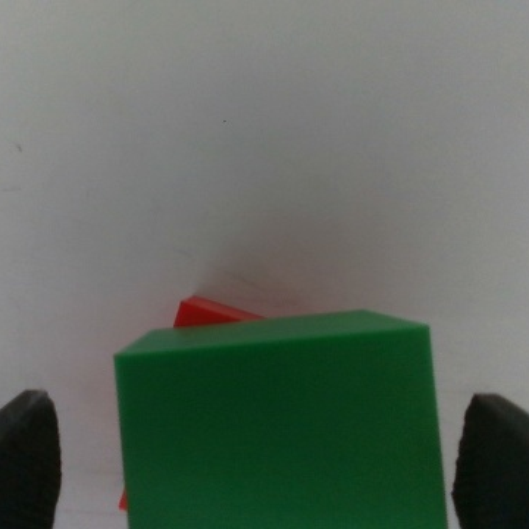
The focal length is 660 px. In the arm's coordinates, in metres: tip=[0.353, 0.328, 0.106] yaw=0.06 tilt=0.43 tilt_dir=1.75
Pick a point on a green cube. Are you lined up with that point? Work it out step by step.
Green cube: pixel (281, 426)
Spot straight below the gripper: (257, 441)
Error right in the image ~ 0.004 m
Error up in the image ~ 0.004 m
Image right, in the arm's axes = (cos(yaw), sin(yaw)) = (cos(0.06), sin(0.06)) = (0.998, 0.060)
Image up, in the arm's axes = (-sin(yaw), cos(yaw)) = (-0.060, 0.998)
Move = error right * image right + error up * image up = 0.004 * (0.998, 0.060) + 0.004 * (-0.060, 0.998) = (0.004, 0.004) m
Goal = tip + move = (0.353, 0.328) + (0.004, 0.004) = (0.357, 0.332) m
Length of the move = sqrt(0.004**2 + 0.004**2) = 0.006 m
Lined up (within 0.02 m)? 0.006 < 0.02, so yes
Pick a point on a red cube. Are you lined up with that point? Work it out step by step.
Red cube: pixel (219, 312)
Spot straight below the gripper: (257, 441)
Error right in the image ~ -0.012 m
Error up in the image ~ 0.023 m
Image right, in the arm's axes = (cos(yaw), sin(yaw)) = (cos(0.06), sin(0.06)) = (0.998, 0.060)
Image up, in the arm's axes = (-sin(yaw), cos(yaw)) = (-0.060, 0.998)
Move = error right * image right + error up * image up = -0.012 * (0.998, 0.060) + 0.023 * (-0.060, 0.998) = (-0.013, 0.022) m
Goal = tip + move = (0.353, 0.328) + (-0.013, 0.022) = (0.340, 0.350) m
Length of the move = sqrt((-0.013)**2 + 0.022**2) = 0.026 m
Lined up (within 0.02 m)? 0.026 >= 0.02, so no
